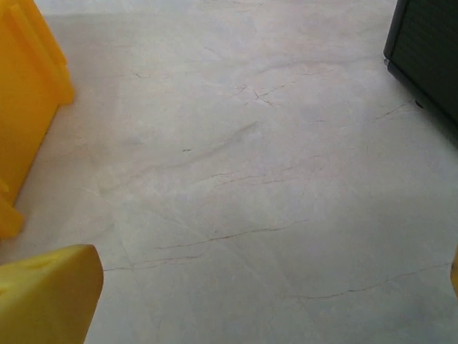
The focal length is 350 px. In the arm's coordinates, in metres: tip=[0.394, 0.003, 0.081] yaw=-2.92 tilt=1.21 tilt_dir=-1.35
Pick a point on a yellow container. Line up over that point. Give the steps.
Yellow container: at (28, 76)
Spot straight below the gripper: (274, 331)
Offset right in the picture ≈ -0.136 m
Offset up in the picture ≈ 0.115 m
Picture right, in the arm's axes = (cos(yaw), sin(yaw)) = (cos(-2.92), sin(-2.92)) = (-0.976, -0.220)
Picture up, in the arm's axes = (-sin(yaw), cos(yaw)) = (0.220, -0.976)
Move = offset right · picture right + offset up · picture up = -0.136 · (-0.976, -0.220) + 0.115 · (0.220, -0.976) = (0.158, -0.082) m
New position = tip + move = (0.394, 0.003) + (0.158, -0.082) = (0.552, -0.079) m
Distance to move = √(0.158² + (-0.082)²) = 0.178 m
Lined up before the move (within 0.02 m)? 0.178 ≥ 0.02, so no
